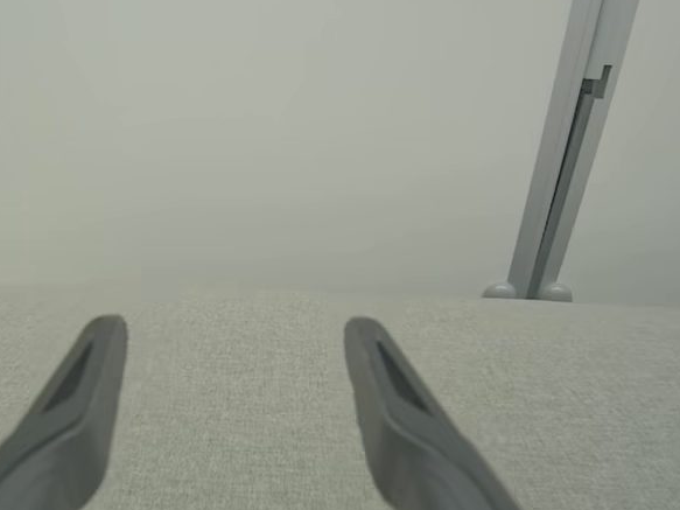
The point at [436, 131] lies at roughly 27.4 inches from the camera.
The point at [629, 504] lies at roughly 10.2 inches from the camera.
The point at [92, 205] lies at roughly 28.4 inches from the camera.
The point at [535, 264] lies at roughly 30.7 inches from the camera.
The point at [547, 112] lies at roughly 27.3 inches from the camera.
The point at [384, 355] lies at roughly 3.7 inches from the camera.
